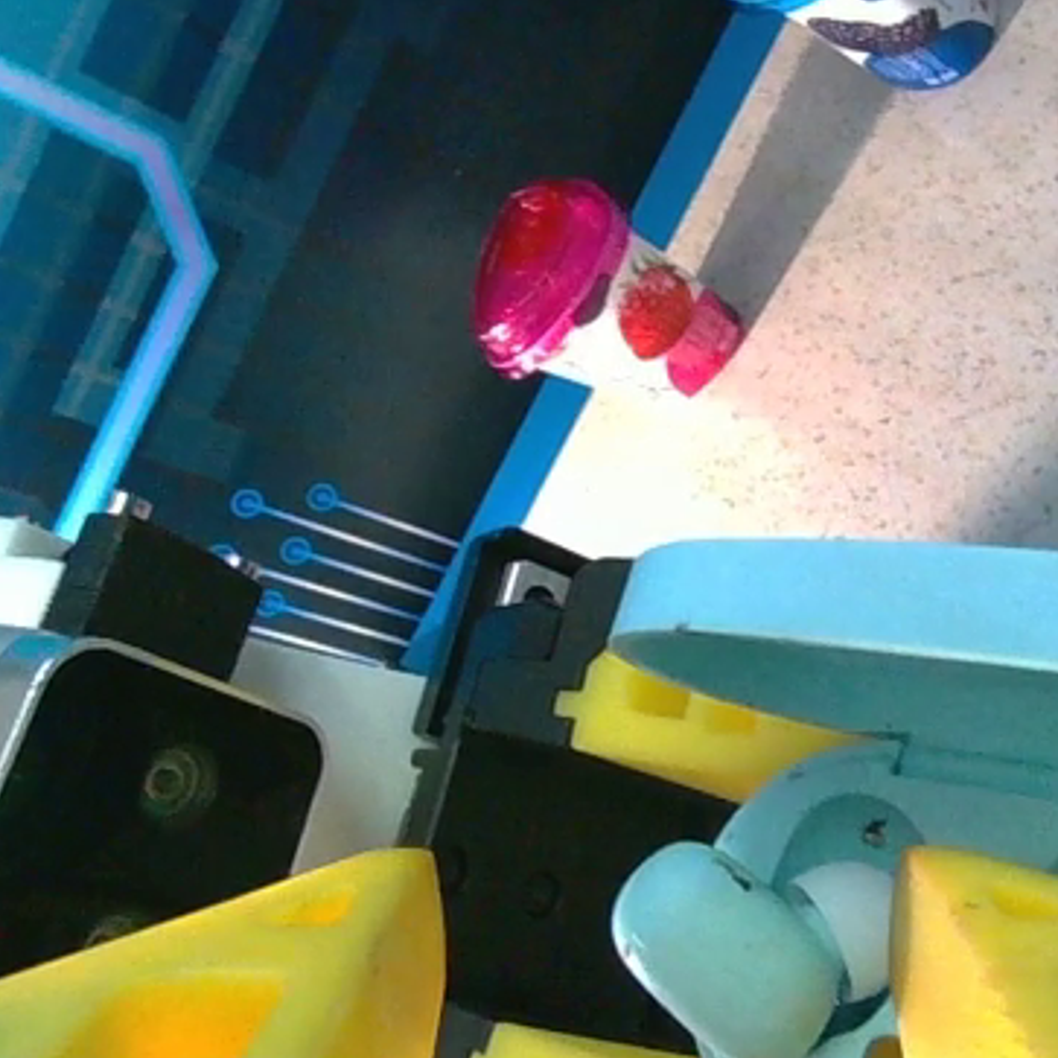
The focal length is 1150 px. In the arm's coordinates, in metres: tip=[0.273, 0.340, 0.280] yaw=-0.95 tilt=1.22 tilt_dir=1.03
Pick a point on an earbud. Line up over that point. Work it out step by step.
Earbud: at (750, 966)
Going straight down, the gripper lands at: (812, 937)
Error right in the image: about -0.005 m
Error up in the image: about -0.002 m
Image right, in the arm's axes = (cos(yaw), sin(yaw)) = (cos(-0.95), sin(-0.95)) = (0.582, -0.813)
Image up, in the arm's axes = (-sin(yaw), cos(yaw)) = (0.813, 0.582)
Move = error right * image right + error up * image up = -0.005 * (0.582, -0.813) + (-0.002) * (0.813, 0.582) = (-0.005, 0.003) m
New position = tip + move = (0.273, 0.340) + (-0.005, 0.003) = (0.268, 0.343) m
Distance to move = sqrt((-0.005)^2 + 0.003^2) = 0.006 m
Lined up before the move (within 0.02 m)? 0.006 < 0.02, so yes
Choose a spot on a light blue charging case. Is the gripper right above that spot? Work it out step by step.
Light blue charging case: at (1009, 639)
Going straight down, the gripper lands at: (812, 937)
Error right in the image: about 0.033 m
Error up in the image: about 0.013 m
Image right, in the arm's axes = (cos(yaw), sin(yaw)) = (cos(-0.95), sin(-0.95)) = (0.582, -0.813)
Image up, in the arm's axes = (-sin(yaw), cos(yaw)) = (0.813, 0.582)
Move = error right * image right + error up * image up = 0.033 * (0.582, -0.813) + 0.013 * (0.813, 0.582) = (0.030, -0.019) m
New position = tip + move = (0.273, 0.340) + (0.030, -0.019) = (0.303, 0.321) m
Distance to move = sqrt(0.030^2 + (-0.019)^2) = 0.036 m
Lined up (within 0.02 m)? 0.036 >= 0.02, so no
